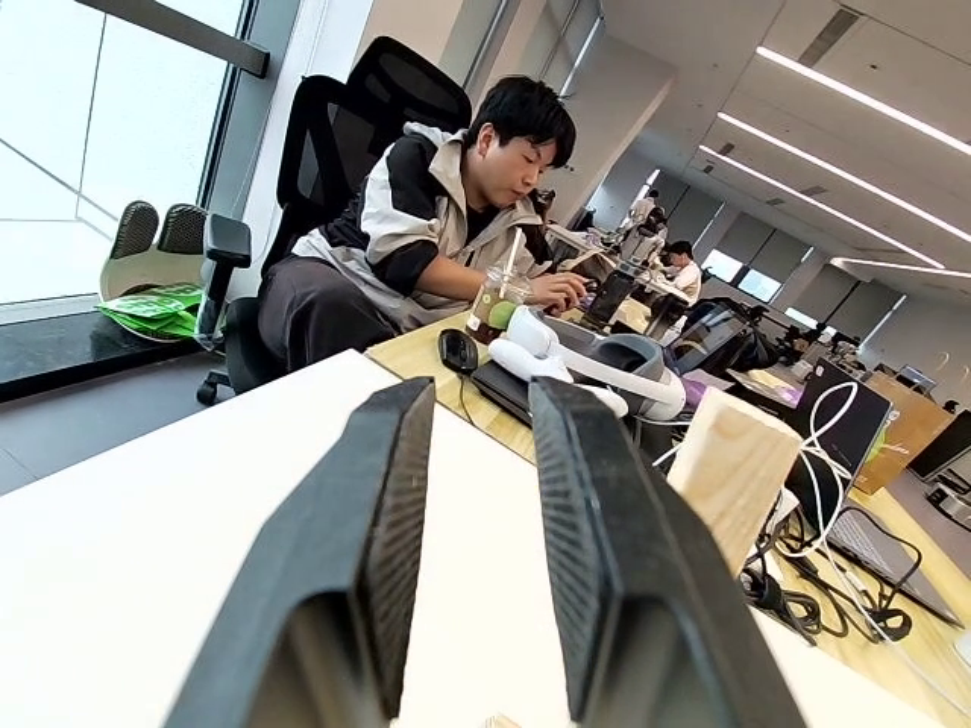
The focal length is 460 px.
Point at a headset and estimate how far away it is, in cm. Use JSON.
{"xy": [653, 395], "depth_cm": 70.7}
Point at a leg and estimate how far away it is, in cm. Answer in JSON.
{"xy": [314, 314], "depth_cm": 79.1}
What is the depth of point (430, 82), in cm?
114.3
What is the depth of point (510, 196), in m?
1.046
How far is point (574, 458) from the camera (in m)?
0.067
